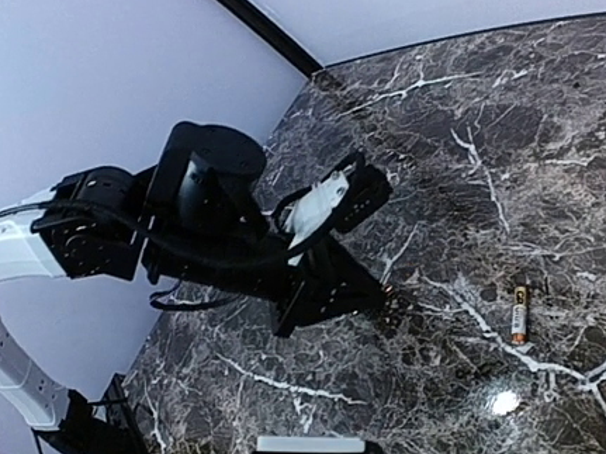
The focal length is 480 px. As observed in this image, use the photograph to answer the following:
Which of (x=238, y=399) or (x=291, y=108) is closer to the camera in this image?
(x=238, y=399)

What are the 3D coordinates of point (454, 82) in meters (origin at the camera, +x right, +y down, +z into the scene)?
(0.182, -0.178, 0.548)

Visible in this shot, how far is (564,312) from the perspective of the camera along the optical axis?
0.973 ft

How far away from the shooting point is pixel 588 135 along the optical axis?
35.9cm

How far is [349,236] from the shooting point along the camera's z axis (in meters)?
0.538

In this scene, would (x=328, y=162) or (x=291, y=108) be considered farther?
(x=291, y=108)

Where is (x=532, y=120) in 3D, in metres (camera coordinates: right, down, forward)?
(0.217, -0.106, 0.419)

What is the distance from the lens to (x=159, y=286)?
0.862 m

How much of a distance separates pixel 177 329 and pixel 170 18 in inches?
22.29

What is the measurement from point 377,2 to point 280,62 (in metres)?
0.321

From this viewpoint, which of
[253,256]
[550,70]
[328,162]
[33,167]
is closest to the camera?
[253,256]

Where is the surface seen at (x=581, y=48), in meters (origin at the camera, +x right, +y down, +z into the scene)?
(0.282, -0.189, 0.416)

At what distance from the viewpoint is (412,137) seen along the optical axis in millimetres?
552

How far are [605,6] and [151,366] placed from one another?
82.7 centimetres

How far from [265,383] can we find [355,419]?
145 mm

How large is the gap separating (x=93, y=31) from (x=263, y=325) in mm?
604

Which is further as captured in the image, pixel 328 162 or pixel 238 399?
pixel 328 162

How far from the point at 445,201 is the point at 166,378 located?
48.2 centimetres

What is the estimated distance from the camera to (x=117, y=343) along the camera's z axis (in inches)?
33.02

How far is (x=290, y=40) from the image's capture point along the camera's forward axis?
0.927 metres

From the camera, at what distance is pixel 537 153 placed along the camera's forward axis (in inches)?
15.49

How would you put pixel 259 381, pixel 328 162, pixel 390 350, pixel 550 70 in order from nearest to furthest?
pixel 390 350
pixel 550 70
pixel 259 381
pixel 328 162

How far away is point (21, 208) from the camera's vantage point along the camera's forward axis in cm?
34.4
